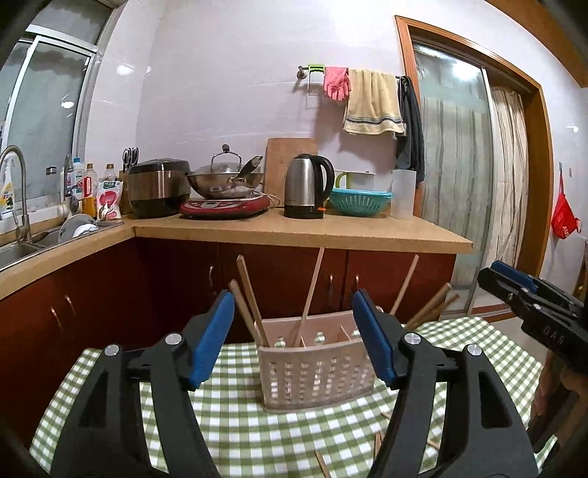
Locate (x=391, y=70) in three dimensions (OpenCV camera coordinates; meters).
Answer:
(0.544, -0.931, 0.920)

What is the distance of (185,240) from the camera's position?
655mm

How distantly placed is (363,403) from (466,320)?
1.341 ft

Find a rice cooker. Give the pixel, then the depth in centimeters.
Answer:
(158, 188), 77.2 centimeters

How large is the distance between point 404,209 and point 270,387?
2.848ft

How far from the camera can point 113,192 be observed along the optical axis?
2.555ft

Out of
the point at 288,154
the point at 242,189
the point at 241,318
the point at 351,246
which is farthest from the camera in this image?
the point at 288,154

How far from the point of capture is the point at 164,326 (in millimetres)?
760

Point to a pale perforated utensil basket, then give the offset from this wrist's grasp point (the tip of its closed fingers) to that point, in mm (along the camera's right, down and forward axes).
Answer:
(316, 371), offset (28, 135, 119)

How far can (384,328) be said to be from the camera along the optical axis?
79 mm

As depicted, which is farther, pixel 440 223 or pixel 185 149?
pixel 440 223

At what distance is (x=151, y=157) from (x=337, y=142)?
1144 millimetres

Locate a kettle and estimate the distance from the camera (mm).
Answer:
[307,191], 787 mm

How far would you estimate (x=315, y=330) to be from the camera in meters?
0.304

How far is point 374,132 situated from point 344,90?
0.251m

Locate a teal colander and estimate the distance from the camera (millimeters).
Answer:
(358, 200), 851 millimeters

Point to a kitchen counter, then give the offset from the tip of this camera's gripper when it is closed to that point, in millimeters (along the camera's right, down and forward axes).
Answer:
[294,232], offset (1, -49, 479)

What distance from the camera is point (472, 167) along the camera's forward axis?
120.8 centimetres

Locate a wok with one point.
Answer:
(226, 182)

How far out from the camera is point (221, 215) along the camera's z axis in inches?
29.21

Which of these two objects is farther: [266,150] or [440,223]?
[440,223]

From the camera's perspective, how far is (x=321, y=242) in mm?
595

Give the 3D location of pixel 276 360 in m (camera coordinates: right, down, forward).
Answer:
(-0.020, 0.143, 0.237)
